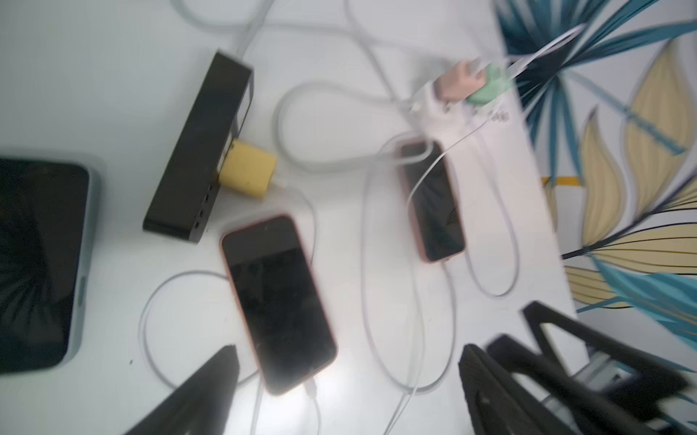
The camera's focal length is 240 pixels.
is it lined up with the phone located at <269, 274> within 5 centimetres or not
no
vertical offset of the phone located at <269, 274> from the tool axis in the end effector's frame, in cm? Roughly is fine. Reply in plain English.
Move 7 centimetres down.
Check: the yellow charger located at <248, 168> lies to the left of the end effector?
yes
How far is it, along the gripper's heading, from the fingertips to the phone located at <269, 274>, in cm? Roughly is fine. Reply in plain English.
Roughly 12 centimetres.
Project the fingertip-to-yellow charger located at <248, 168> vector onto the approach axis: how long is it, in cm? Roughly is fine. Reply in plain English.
About 16 centimetres.
